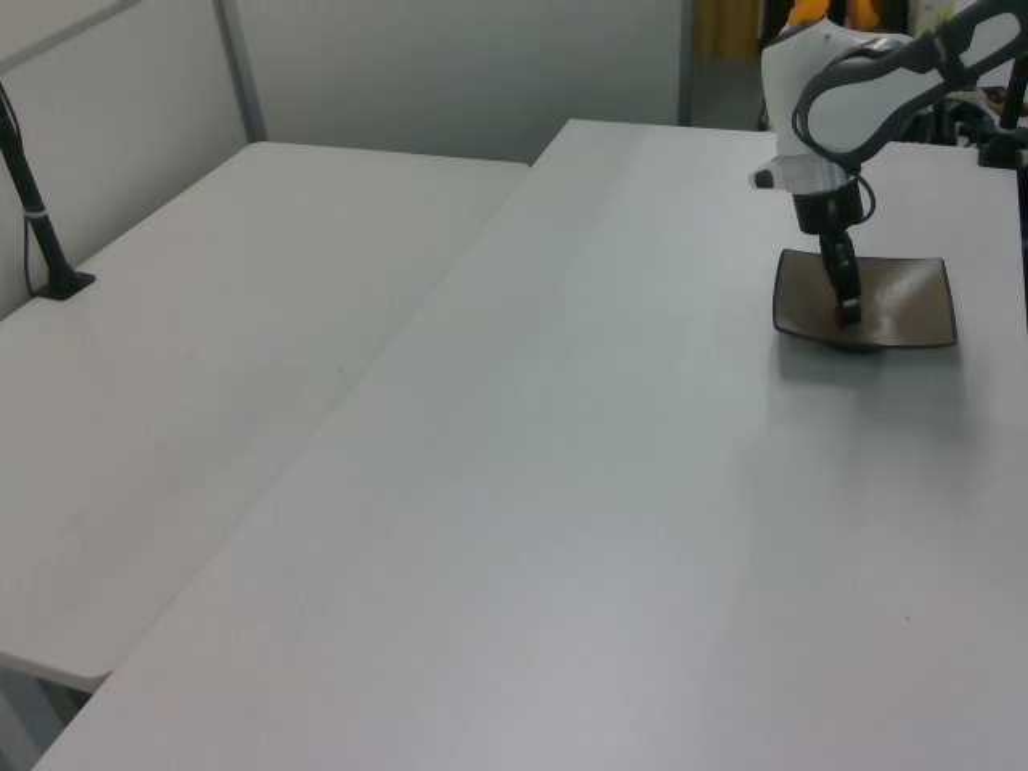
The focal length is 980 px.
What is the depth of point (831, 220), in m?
1.150
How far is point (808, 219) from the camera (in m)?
1.164
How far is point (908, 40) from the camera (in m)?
1.043
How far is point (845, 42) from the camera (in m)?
1.055
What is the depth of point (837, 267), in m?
1.146
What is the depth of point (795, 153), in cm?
113.2
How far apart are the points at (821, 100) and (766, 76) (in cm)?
13.4
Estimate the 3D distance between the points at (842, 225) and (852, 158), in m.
0.154
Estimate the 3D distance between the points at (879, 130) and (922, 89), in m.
0.055
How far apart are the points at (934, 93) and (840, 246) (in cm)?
25.4
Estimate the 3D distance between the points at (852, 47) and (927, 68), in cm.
14.4
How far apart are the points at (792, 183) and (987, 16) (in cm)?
29.9
